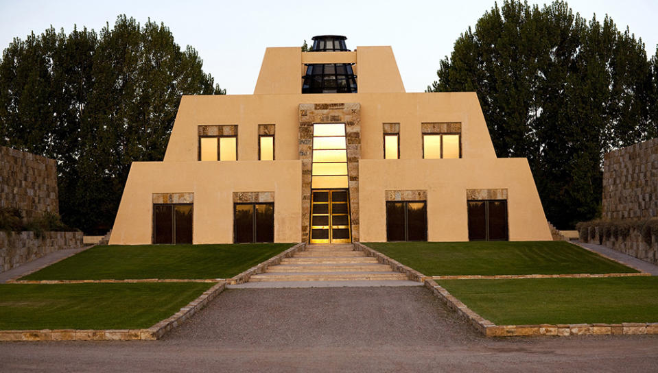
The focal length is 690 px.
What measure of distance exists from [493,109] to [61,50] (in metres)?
30.7

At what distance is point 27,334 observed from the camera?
11617mm

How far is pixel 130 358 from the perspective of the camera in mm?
9828

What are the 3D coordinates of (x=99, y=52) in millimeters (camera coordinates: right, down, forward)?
(-16293, -9509, 48688)

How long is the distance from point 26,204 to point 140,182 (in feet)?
19.8

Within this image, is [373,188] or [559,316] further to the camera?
[373,188]

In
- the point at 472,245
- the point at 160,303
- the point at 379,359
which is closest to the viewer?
the point at 379,359

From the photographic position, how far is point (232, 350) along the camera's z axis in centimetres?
1061

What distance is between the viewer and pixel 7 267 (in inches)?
914

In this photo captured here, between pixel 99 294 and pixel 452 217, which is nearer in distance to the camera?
pixel 99 294

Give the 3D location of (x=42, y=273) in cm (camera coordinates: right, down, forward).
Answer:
(-918, 278, 2203)

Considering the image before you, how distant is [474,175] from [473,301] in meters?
19.2

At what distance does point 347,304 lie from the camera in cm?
1544

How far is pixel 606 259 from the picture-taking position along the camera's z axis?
938 inches

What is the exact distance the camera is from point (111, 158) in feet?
152

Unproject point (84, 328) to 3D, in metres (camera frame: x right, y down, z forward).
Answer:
(-4.26, 2.47, 11.98)

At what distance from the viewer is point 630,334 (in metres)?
11.5

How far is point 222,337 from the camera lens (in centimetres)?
1190

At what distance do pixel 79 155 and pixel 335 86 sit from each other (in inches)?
757

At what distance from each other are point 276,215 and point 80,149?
20.8 meters

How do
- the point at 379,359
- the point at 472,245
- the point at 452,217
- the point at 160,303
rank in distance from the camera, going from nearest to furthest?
the point at 379,359
the point at 160,303
the point at 472,245
the point at 452,217

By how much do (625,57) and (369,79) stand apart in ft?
58.0
